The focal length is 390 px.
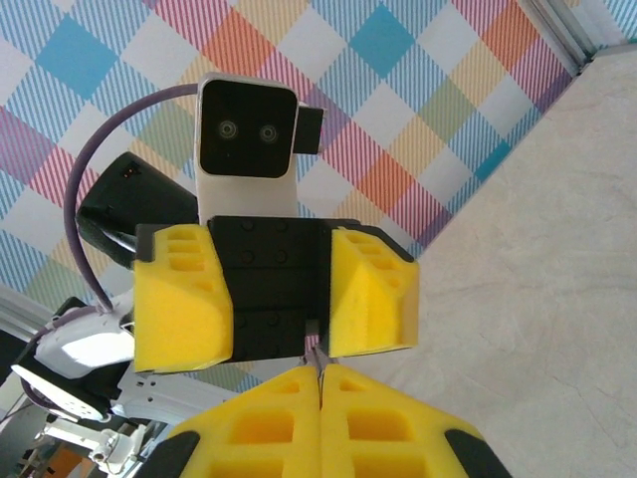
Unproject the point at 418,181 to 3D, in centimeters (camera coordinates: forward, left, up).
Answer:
(75.8, -20.3, 11.4)

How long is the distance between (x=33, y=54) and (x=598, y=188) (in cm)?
82.4

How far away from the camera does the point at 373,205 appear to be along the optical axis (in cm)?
75.5

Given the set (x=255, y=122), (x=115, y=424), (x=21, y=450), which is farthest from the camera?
(x=115, y=424)

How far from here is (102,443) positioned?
1.182 m

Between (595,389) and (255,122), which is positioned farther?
(595,389)

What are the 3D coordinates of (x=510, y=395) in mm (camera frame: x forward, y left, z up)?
(427, -216, -171)

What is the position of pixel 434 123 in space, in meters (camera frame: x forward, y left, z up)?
(0.730, -0.226, 0.218)

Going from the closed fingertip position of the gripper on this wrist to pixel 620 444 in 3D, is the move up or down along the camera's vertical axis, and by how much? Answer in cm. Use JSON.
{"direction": "down", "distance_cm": 13.7}

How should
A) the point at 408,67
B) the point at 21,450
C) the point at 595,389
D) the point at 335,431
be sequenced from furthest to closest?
the point at 21,450
the point at 408,67
the point at 595,389
the point at 335,431

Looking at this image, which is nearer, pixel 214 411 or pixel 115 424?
pixel 214 411

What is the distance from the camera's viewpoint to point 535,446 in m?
0.377

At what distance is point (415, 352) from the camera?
58.2 centimetres

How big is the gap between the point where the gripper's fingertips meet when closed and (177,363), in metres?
0.041

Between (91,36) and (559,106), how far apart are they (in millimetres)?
771

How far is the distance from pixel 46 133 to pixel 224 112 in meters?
0.607

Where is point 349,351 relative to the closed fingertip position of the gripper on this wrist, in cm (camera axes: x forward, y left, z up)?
(6.5, -1.3, -0.9)

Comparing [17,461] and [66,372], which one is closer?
[66,372]

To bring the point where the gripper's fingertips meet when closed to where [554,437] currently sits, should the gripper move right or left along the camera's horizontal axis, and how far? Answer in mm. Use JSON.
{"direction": "right", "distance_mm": 228}

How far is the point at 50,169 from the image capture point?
0.634 meters

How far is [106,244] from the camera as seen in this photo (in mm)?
244

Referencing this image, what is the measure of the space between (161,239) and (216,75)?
7.4 centimetres

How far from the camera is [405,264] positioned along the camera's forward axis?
0.148m

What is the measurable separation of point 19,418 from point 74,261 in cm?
39.0

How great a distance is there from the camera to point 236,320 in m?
0.176

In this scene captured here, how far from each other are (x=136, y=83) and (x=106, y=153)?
0.414ft

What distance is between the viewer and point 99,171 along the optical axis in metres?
0.648
